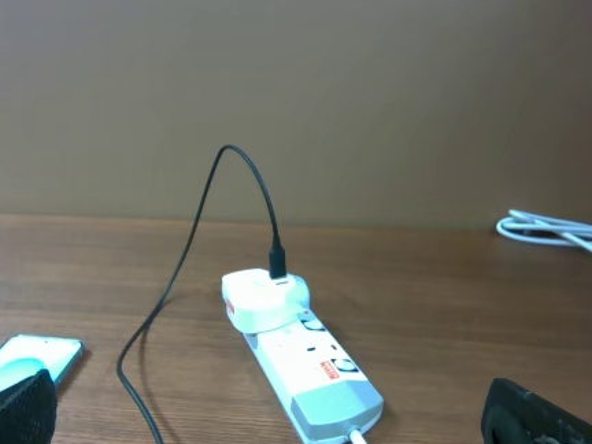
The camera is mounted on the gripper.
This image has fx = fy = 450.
lateral correction for the white socket located at (309, 361) - Right: 1.1 inches
the white socket located at (309, 361) camera depth - 13.6 inches
